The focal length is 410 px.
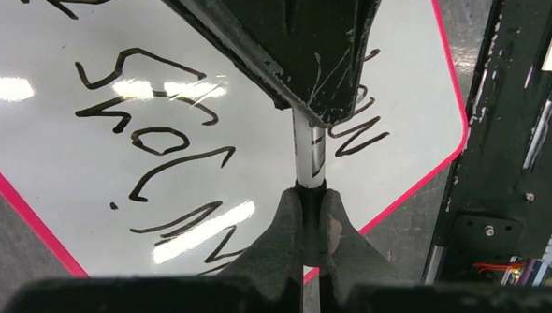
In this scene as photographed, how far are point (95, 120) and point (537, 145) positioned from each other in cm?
36.4

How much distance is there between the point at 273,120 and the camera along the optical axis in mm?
256

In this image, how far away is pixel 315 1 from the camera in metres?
0.088

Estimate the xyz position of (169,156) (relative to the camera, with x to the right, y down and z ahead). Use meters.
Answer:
(-0.058, 0.000, 0.233)

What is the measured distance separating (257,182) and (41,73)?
0.420ft

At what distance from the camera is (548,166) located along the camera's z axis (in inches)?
14.32

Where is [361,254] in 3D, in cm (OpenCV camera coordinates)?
(1.8, 2.0, 8.4)

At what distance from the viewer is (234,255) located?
0.264m

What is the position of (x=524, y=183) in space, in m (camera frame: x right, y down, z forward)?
(0.247, 0.027, 0.378)

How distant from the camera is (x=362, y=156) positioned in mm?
294

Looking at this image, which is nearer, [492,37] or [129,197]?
[129,197]

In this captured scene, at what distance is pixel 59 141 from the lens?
208 mm

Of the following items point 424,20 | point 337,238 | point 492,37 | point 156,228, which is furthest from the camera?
point 492,37

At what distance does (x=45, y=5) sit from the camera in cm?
19.4

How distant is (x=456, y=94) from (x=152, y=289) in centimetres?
33.8

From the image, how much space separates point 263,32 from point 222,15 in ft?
0.037

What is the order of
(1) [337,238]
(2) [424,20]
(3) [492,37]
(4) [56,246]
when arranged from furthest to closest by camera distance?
(3) [492,37] → (2) [424,20] → (4) [56,246] → (1) [337,238]

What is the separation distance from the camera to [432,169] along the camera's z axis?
0.330 m

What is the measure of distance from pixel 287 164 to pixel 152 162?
84 millimetres

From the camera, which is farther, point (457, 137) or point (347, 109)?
point (457, 137)

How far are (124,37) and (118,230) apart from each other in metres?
0.102

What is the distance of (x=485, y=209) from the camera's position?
0.403m

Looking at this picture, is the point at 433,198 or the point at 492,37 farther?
the point at 433,198
